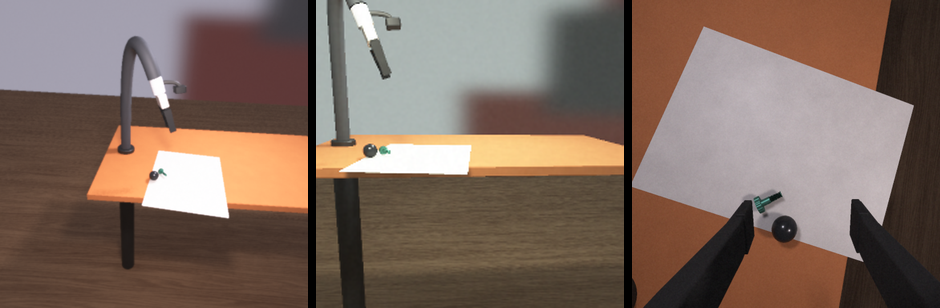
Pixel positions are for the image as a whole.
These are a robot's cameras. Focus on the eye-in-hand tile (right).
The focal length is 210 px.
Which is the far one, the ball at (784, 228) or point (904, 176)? point (904, 176)
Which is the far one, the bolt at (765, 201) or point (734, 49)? point (734, 49)
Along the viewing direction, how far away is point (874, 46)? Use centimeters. 41.0
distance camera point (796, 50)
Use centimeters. 40.5
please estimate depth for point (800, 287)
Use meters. 0.352
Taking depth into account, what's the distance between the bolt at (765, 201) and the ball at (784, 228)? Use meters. 0.055
